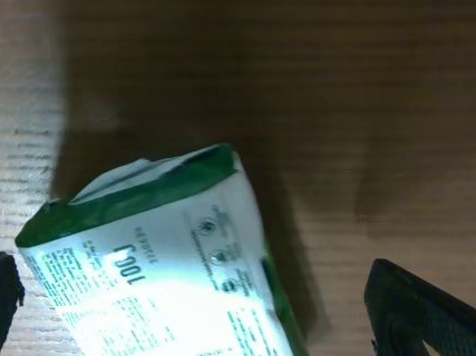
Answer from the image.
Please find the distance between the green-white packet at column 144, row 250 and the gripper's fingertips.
2.2 centimeters
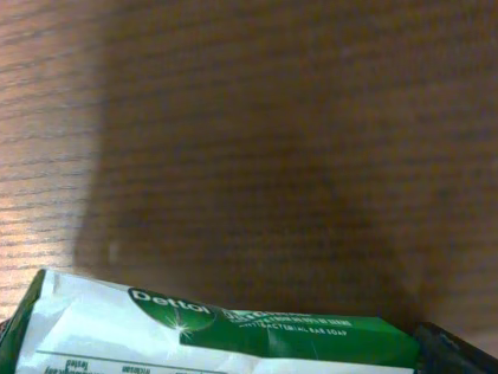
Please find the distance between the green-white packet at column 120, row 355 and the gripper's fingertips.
3.1 centimeters
